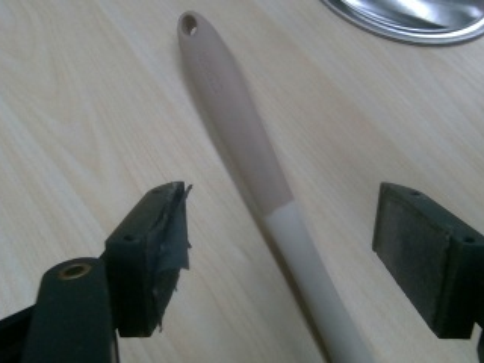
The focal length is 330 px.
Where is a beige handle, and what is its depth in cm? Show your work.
Position in the image: (214, 73)
Opposite edges: (213, 120), (252, 101)
Span in the image = sqrt((252 - 213)^2 + (120 - 101)^2) = 43 px
True span: about 2.3 cm
Depth = focal length * true span / span in the image = 330 * 2.3 / 43 = 17.7 cm
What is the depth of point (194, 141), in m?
0.159
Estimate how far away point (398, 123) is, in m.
0.175
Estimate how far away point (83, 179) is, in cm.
14.6
